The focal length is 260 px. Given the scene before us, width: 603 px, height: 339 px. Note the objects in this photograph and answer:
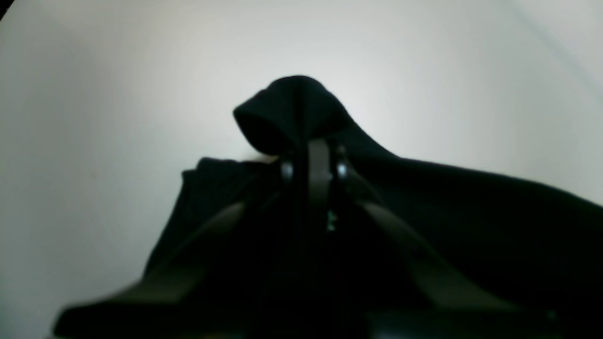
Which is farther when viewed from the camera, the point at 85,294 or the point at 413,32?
the point at 413,32

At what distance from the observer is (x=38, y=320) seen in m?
0.121

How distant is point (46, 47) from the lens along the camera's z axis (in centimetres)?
16.7

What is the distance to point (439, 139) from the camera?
160mm

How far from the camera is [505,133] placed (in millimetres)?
163

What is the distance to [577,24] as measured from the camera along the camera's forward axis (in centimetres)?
19.5

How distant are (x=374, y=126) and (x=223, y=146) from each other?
0.093 metres

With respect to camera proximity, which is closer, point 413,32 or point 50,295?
point 50,295

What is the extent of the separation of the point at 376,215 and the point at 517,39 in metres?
0.208

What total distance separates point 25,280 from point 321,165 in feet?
0.526

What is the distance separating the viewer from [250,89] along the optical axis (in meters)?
0.164

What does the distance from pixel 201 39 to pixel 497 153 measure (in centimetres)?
20.7

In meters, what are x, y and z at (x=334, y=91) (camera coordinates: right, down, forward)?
(0.018, -0.052, 0.167)

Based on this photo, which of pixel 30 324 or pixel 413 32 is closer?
pixel 30 324

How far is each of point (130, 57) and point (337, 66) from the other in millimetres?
137

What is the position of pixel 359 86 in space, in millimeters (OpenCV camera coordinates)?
(35, -56, 168)

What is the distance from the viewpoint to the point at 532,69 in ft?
0.588

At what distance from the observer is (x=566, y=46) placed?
188mm

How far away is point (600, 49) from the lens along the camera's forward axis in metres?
0.189

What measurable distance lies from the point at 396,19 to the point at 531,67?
0.332 ft

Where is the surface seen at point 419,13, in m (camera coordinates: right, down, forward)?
(0.084, -0.119, 0.190)
